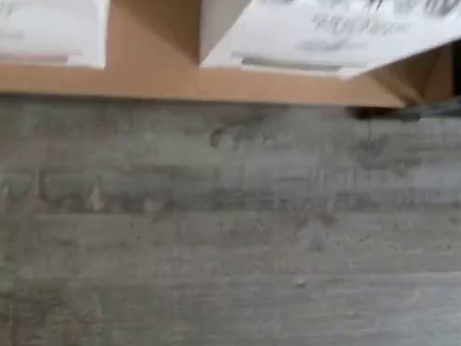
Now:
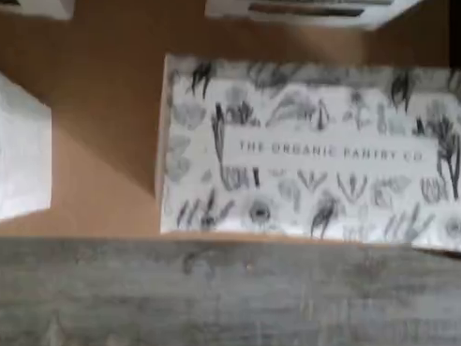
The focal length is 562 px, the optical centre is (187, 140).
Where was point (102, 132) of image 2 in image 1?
[149, 3]
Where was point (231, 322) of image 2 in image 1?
[253, 188]
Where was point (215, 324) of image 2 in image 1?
[238, 190]
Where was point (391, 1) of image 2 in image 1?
out of view
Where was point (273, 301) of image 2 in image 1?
[289, 171]
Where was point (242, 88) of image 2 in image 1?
out of view
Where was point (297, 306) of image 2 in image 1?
[310, 175]
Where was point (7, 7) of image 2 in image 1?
out of view
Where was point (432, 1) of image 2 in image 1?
out of view
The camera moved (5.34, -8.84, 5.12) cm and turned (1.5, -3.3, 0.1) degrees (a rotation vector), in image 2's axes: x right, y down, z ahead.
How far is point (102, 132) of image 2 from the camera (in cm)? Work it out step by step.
Match in image 1: (149, 3)
Lens distortion: small
Corrected for the turn = (149, 3) rotated by (-1.5, 3.3, -0.1) degrees = (181, 19)
Disparity in y = 19 − 132 = -113 px
Pixels from centre = 19 − 140 = -121 px
Depth = (focal length × move down − pixels from centre × move ahead) / disparity = (562 × (-8.84) − (-121) × 5.12) / (-113) = (-4968.08 − (-619.52)) / (-113) = -4348.56 / (-113) = 38.5 cm
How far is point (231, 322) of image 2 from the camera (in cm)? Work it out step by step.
Match in image 1: (253, 188)
Lens distortion: small
Corrected for the turn = (253, 188) rotated by (-1.5, 3.3, -0.1) degrees = (286, 203)
Disparity in y = 203 − 322 = -119 px
Pixels from centre = 203 − 140 = 63 px
Depth = (focal length × move down − pixels from centre × move ahead) / disparity = (562 × (-8.84) − 63 × 5.12) / (-119) = (-4968.08 − 322.56) / (-119) = -5290.64 / (-119) = 44.5 cm
